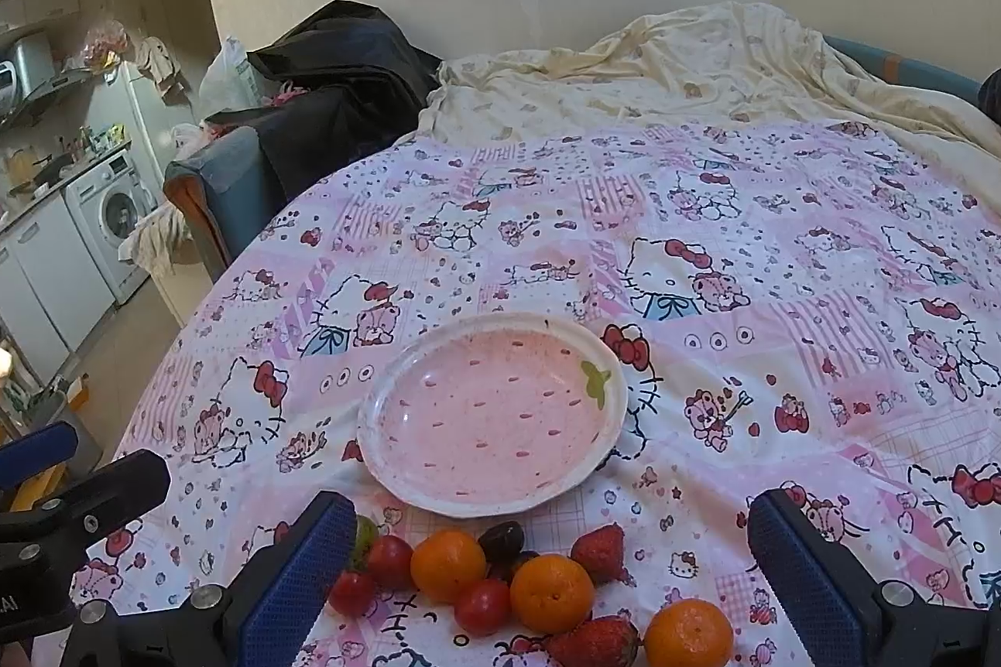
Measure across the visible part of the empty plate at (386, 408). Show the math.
Real size ≈ 19.5 cm
Edges: (359, 424), (626, 405)
Size in the image = √((626 − 359)² + (424 − 405)²) = 268 px
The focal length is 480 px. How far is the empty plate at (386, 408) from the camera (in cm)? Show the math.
Distance from the camera = focal length × real size ÷ size in the image = 480 × 19.5 ÷ 268 = 34.9 cm
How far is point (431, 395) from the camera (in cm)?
38.0
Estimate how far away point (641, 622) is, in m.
0.220
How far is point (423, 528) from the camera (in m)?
0.286
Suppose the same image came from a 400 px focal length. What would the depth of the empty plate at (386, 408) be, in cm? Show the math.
Distance from the camera = focal length × real size ÷ size in the image = 400 × 19.5 ÷ 268 = 29.1 cm
